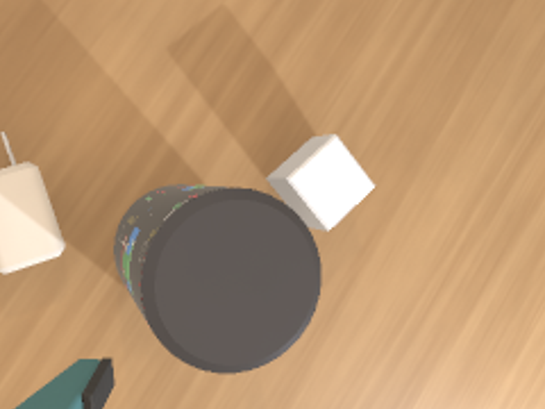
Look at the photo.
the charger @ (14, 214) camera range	29.0 centimeters
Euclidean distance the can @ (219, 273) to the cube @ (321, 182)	11.8 centimeters
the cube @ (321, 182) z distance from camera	32.5 centimeters
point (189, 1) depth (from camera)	33.6 centimeters
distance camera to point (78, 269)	32.4 centimeters
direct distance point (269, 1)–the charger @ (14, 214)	17.3 centimeters
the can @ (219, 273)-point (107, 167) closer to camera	the can @ (219, 273)
